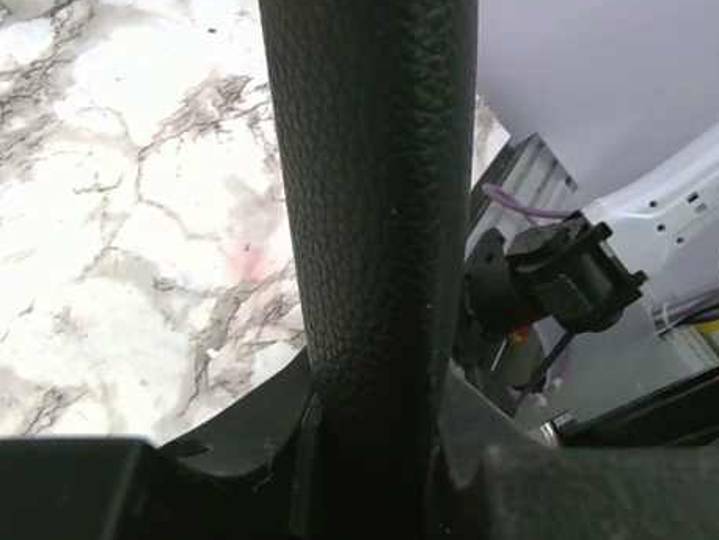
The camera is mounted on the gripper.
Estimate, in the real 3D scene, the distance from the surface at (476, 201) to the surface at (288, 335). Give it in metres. 0.293
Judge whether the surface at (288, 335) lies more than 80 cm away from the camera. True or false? False
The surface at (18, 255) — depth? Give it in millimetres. 341
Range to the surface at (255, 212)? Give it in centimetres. 45.1
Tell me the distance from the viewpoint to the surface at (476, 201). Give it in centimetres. 63.5
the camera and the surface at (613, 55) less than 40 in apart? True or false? True
